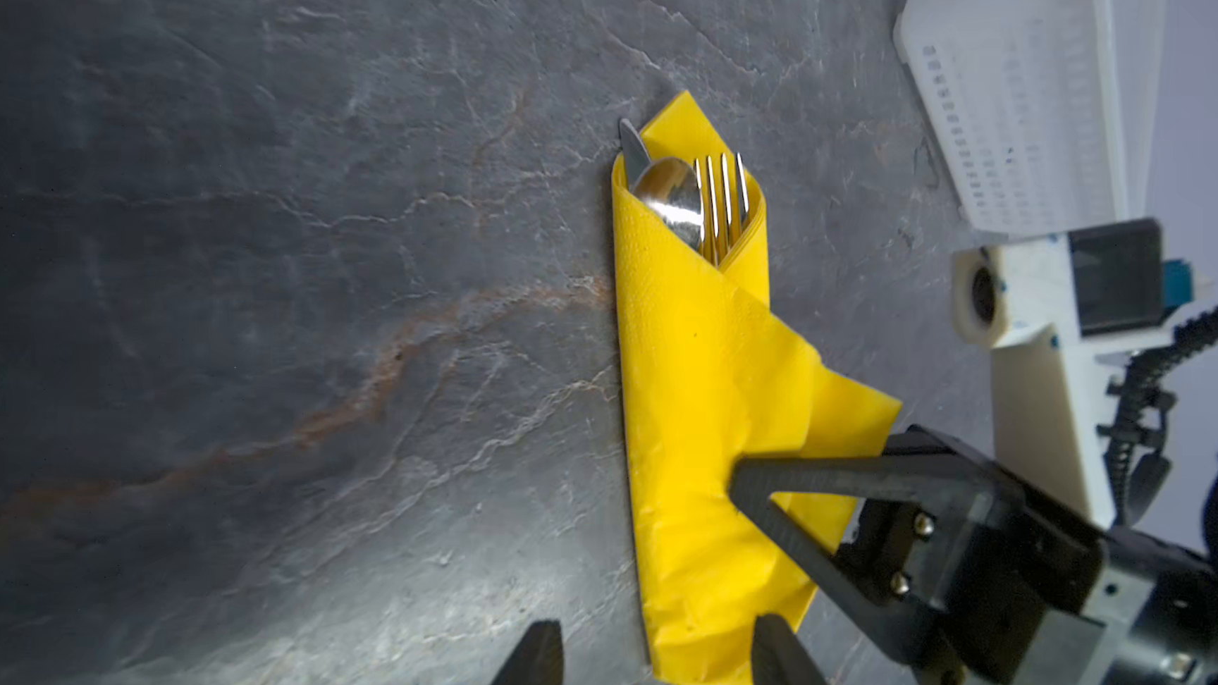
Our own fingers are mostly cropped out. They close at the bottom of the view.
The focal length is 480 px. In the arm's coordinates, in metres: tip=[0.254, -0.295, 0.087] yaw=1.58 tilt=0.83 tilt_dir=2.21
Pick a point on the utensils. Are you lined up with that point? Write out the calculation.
Utensils: at (695, 195)
Spot straight below the gripper: (490, 551)
Offset right in the image: about 0.070 m
Offset up in the image: about 0.112 m
Image right, in the arm's axes = (cos(yaw), sin(yaw)) = (cos(1.58), sin(1.58)) = (-0.009, 1.000)
Image up, in the arm's axes = (-sin(yaw), cos(yaw)) = (-1.000, -0.009)
Move = offset right * image right + offset up * image up = 0.070 * (-0.009, 1.000) + 0.112 * (-1.000, -0.009) = (-0.113, 0.069) m
New position = tip + move = (0.254, -0.295) + (-0.113, 0.069) = (0.141, -0.226) m
Length of the move = sqrt((-0.113)^2 + 0.069^2) = 0.132 m
Lined up (within 0.02 m)? 0.132 >= 0.02, so no
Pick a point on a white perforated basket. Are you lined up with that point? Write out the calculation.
White perforated basket: at (1025, 107)
Spot straight below the gripper: (490, 551)
Offset right in the image: about 0.306 m
Offset up in the image: about 0.202 m
Image right, in the arm's axes = (cos(yaw), sin(yaw)) = (cos(1.58), sin(1.58)) = (-0.009, 1.000)
Image up, in the arm's axes = (-sin(yaw), cos(yaw)) = (-1.000, -0.009)
Move = offset right * image right + offset up * image up = 0.306 * (-0.009, 1.000) + 0.202 * (-1.000, -0.009) = (-0.205, 0.304) m
New position = tip + move = (0.254, -0.295) + (-0.205, 0.304) = (0.049, 0.009) m
Length of the move = sqrt((-0.205)^2 + 0.304^2) = 0.367 m
Lined up (within 0.02 m)? 0.367 >= 0.02, so no
